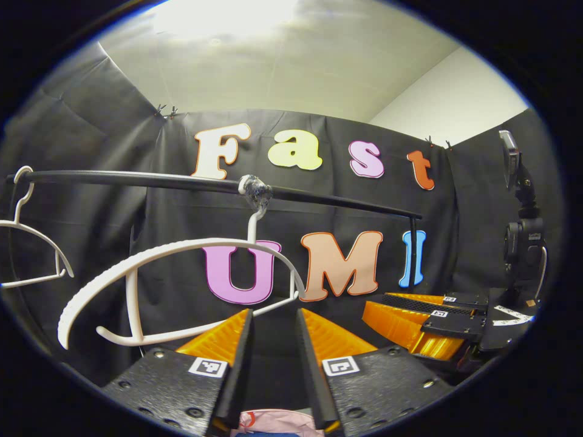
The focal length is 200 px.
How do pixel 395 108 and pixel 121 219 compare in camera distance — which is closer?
pixel 121 219

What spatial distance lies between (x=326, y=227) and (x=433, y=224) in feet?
1.69

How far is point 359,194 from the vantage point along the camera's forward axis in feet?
2.12

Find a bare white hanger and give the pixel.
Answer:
(178, 249)

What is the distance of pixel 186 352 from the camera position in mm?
60

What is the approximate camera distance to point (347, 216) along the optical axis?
0.65 meters

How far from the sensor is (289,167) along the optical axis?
2.031 ft

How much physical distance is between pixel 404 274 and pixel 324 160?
0.57 metres

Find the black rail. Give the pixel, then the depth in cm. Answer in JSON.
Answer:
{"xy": [129, 178], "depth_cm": 13.0}

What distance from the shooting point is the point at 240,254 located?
1.830ft

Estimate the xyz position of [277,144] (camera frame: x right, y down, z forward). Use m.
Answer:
(-0.045, -0.292, 0.626)

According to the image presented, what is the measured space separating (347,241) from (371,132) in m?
0.54

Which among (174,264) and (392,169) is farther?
(392,169)

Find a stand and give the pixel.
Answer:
[521,237]

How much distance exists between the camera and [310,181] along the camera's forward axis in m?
0.61

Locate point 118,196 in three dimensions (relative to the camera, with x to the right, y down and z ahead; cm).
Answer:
(-62.9, -9.8, 50.0)

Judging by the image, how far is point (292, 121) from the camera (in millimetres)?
663

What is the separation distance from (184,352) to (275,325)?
596 millimetres

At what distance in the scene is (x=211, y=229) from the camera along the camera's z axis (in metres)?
0.56

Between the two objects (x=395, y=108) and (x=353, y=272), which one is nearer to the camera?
(x=353, y=272)
